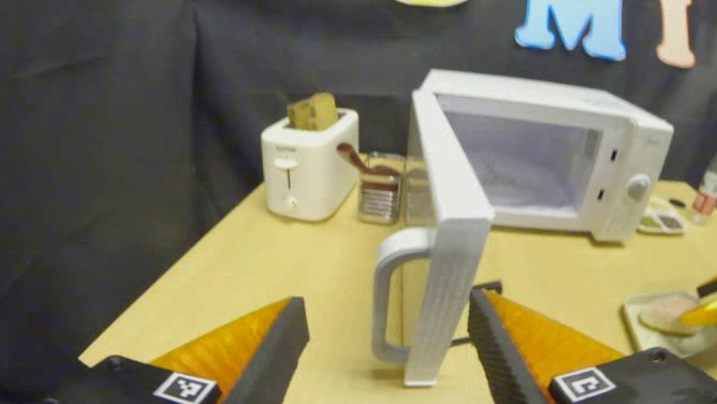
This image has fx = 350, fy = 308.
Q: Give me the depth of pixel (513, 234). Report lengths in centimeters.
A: 59.4
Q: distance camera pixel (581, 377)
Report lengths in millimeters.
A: 69
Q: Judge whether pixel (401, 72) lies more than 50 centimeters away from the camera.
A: Yes
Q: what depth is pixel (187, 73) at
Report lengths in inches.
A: 31.7
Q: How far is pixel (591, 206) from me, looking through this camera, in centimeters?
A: 53.2
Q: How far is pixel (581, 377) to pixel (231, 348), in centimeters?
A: 11.2
